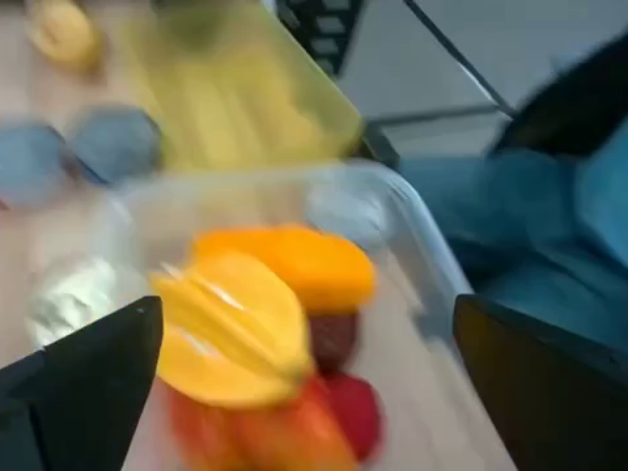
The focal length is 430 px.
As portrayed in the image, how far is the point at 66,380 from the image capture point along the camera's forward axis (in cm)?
6.1

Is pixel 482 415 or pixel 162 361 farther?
pixel 482 415

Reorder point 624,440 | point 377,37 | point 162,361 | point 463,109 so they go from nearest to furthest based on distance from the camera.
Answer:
point 624,440
point 162,361
point 463,109
point 377,37

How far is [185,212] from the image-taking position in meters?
0.403

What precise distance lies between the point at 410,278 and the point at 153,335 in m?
0.349

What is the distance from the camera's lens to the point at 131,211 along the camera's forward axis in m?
0.222

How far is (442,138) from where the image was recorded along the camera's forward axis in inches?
76.90

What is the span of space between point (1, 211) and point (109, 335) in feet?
1.237

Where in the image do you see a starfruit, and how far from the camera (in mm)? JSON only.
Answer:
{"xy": [230, 327], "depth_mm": 193}

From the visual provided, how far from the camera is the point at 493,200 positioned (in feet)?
2.233

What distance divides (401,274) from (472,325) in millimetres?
323

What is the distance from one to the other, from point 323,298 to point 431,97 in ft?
6.742

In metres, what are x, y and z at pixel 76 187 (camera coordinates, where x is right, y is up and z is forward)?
(-0.231, 0.046, 0.392)

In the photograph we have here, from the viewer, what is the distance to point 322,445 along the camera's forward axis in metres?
0.205

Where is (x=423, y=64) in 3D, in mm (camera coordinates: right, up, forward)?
(563, 891, 2270)

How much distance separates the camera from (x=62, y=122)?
43.4 centimetres

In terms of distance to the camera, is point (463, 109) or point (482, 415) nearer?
point (482, 415)

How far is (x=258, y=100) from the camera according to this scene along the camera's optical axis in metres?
0.519
